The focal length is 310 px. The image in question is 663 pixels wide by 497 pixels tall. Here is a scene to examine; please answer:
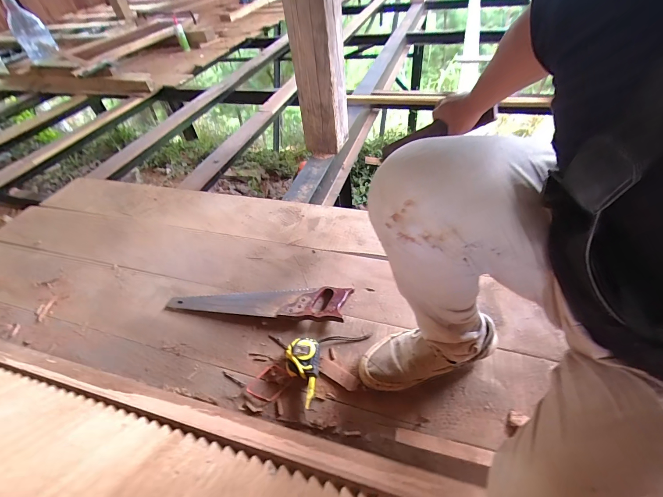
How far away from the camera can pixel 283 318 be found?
72.3 cm

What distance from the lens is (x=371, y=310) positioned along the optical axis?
748 mm

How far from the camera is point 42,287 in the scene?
88.9 centimetres

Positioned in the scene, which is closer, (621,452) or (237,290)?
(621,452)

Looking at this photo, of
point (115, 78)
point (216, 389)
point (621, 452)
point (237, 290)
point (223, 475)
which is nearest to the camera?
point (621, 452)

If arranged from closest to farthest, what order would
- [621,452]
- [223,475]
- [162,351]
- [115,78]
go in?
[621,452] → [223,475] → [162,351] → [115,78]

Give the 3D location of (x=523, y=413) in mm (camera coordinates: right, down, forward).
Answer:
(351, 301, 563)

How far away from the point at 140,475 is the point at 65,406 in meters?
0.244

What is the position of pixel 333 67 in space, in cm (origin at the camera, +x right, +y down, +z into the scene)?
(0.5, -63.8, 108.4)

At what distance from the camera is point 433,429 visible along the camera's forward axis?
1.854 feet

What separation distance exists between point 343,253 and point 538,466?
0.638 metres

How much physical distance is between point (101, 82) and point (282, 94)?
1356 millimetres

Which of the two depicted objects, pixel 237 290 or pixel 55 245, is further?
pixel 55 245

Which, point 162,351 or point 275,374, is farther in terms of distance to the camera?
point 162,351

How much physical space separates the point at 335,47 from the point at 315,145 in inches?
16.22

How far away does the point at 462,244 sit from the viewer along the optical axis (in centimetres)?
34.3

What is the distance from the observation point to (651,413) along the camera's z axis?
27.9 cm

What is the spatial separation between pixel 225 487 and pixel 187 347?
346 millimetres

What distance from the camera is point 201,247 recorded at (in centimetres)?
95.4

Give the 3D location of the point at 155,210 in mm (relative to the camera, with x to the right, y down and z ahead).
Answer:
(-637, -138, 1116)

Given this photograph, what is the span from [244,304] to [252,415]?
0.837 feet

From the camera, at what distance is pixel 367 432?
567mm

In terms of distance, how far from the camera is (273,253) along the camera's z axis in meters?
0.903
